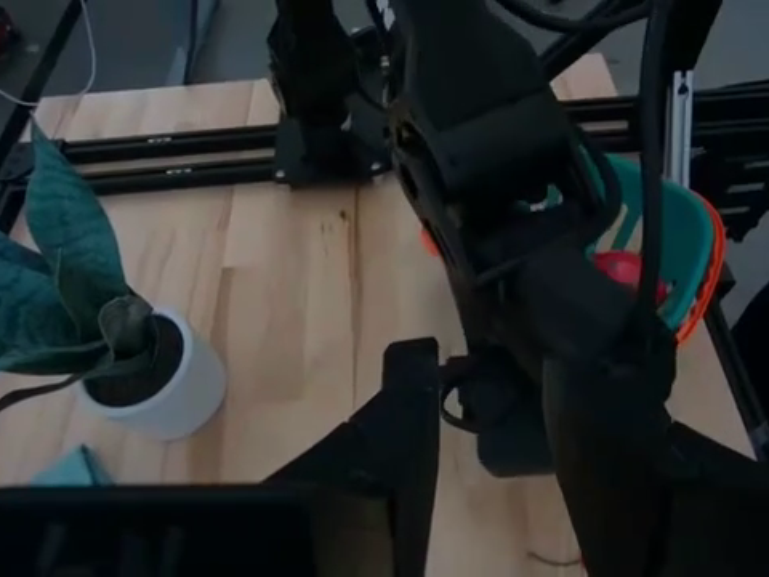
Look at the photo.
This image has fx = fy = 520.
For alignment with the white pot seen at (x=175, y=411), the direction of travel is left.
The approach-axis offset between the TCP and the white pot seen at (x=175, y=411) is 26 cm.
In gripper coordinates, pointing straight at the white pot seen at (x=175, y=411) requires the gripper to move down.
